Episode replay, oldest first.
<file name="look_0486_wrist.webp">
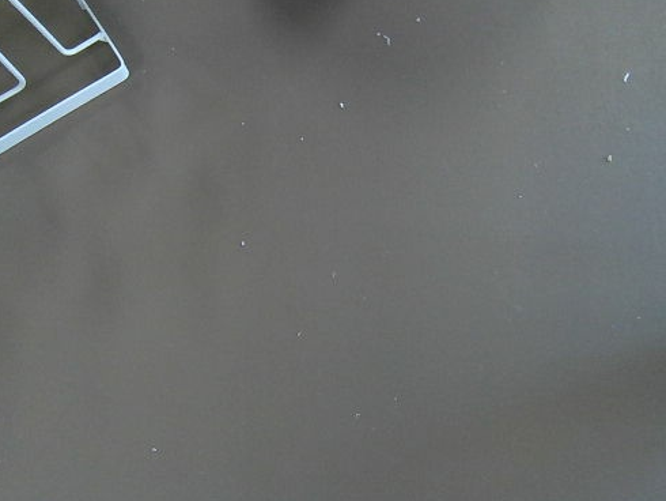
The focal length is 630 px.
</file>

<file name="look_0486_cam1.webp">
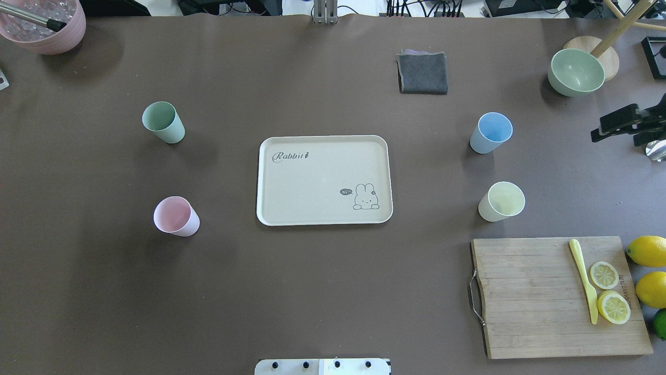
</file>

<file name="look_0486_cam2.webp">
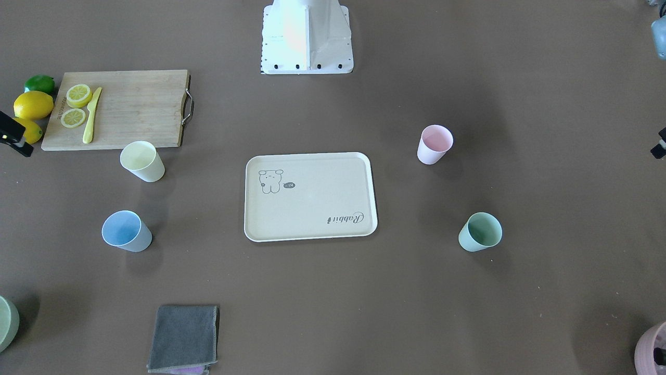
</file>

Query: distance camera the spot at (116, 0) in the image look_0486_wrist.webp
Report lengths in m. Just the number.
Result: 0.410
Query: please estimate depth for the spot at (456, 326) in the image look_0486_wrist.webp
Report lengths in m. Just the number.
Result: 0.397
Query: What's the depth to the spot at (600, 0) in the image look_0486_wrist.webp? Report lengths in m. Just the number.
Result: 0.441
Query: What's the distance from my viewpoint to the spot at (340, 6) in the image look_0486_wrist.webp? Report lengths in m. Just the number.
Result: 0.423
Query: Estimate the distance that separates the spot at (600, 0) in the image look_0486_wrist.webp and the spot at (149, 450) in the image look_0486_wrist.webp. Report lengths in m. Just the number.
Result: 0.419
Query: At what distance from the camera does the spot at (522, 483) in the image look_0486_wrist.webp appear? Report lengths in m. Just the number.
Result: 0.386
